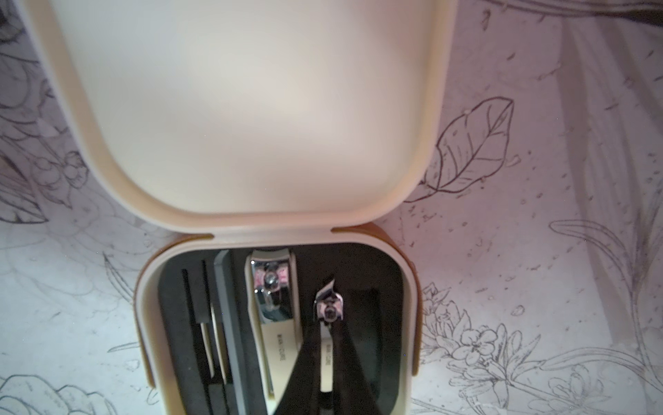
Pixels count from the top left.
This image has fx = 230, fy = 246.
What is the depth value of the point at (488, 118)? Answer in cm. Roughly 9.4 centimetres.
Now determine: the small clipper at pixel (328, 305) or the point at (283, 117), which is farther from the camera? Farther: the small clipper at pixel (328, 305)
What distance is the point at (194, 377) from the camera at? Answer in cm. Maybe 10.0 centimetres.
